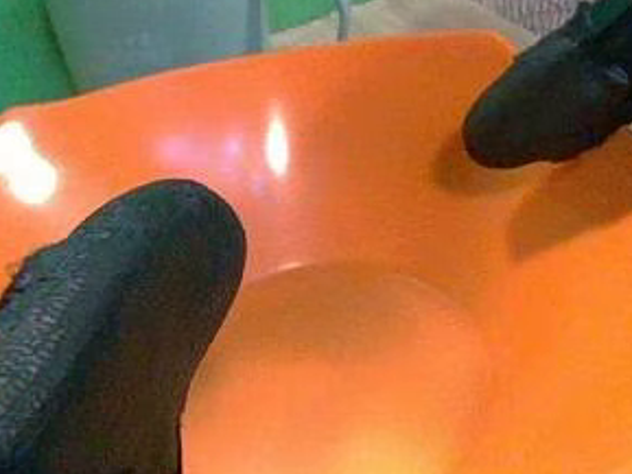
Along the viewing direction, how far away is the spot at pixel (55, 208)? Answer: 10.3 inches
What is the distance between the bowl at pixel (355, 368) and the spot at pixel (294, 403), measured point to point? Answer: 0.8 inches
Which object has the greater depth, the spot at pixel (270, 123) or the spot at pixel (497, 90)? Answer: The spot at pixel (270, 123)
For the spot at pixel (521, 90) and the spot at pixel (75, 151), whose distance to the camera is larger? Answer: The spot at pixel (75, 151)
Need depth of the bowl at pixel (355, 368) from the camera. Answer: 10.0 inches
If I'm looking through this camera, how far away is the spot at pixel (294, 403)? Answer: 9.8 inches
